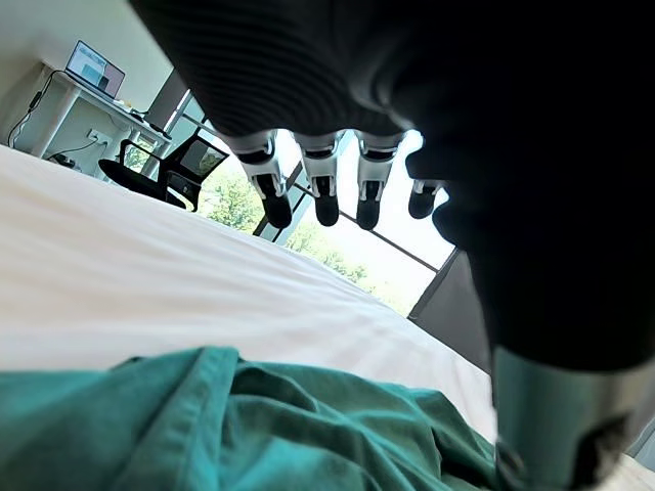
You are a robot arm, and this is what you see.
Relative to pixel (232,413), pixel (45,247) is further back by 3.9 inches.
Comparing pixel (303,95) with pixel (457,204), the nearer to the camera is pixel (457,204).
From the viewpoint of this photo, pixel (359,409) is 8.9 inches away.
